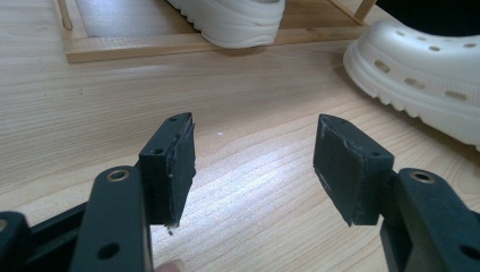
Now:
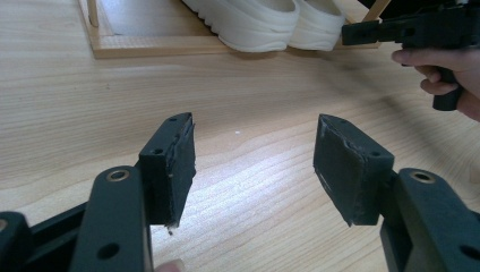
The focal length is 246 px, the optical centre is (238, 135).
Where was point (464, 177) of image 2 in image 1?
[467, 169]
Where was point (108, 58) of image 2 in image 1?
[82, 62]
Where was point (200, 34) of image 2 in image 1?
[183, 32]
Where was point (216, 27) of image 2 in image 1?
[199, 24]
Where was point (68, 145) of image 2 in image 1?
[35, 156]
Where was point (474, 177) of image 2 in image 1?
[478, 169]
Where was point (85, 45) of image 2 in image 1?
[58, 50]
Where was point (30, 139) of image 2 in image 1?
out of view
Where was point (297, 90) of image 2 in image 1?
[286, 85]
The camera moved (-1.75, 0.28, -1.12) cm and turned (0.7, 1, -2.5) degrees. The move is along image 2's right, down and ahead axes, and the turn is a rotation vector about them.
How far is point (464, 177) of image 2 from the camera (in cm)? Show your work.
In image 1: (467, 169)
Lens distortion: small
With the camera's turn undone = (467, 169) rotated by (-0.7, -1, 2.5) degrees = (458, 181)
Disparity in x = 458 - 464 = -6 px, too small to triangulate
Depth: about 28.1 cm
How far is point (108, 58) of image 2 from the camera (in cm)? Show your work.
In image 1: (82, 62)
Lens distortion: small
With the camera's turn undone = (82, 62) rotated by (-0.7, -1, 2.5) degrees = (80, 58)
Disparity in x = 80 - 108 = -28 px
Pixels from centre = 80 - 238 = -158 px
Depth = (focal length * move right - pixels from centre * move ahead) / disparity = (246 * (-1.75) - (-158) * (-1.12)) / (-28) = (-430.5 - 176.96) / (-28) = -607.46 / (-28) = 21.7 cm
